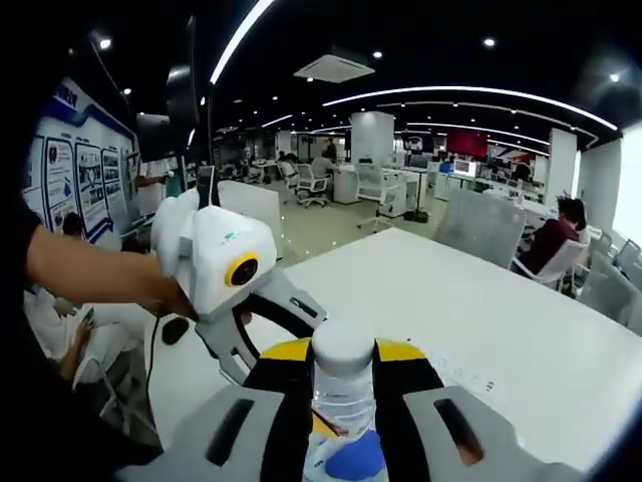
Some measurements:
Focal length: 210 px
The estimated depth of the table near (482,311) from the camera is 51.4 centimetres.
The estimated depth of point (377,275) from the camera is 72.2 centimetres.
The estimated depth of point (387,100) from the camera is 462.1 centimetres.
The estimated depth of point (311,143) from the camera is 516.6 centimetres.
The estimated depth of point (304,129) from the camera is 533.0 centimetres.
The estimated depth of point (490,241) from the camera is 82.5 centimetres.
